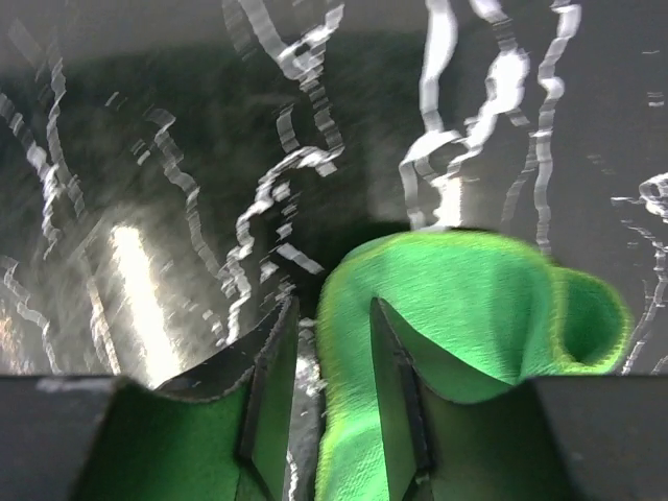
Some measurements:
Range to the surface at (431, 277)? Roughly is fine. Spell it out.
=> Fifteen centimetres.
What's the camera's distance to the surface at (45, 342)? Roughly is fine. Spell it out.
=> Fourteen centimetres.
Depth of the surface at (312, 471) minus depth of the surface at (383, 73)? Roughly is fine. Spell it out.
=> Four centimetres.
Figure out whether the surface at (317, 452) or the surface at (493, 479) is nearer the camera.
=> The surface at (493, 479).
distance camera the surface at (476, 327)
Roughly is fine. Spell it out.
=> Sixteen centimetres.
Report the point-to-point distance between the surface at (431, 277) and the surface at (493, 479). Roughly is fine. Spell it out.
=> Eleven centimetres.
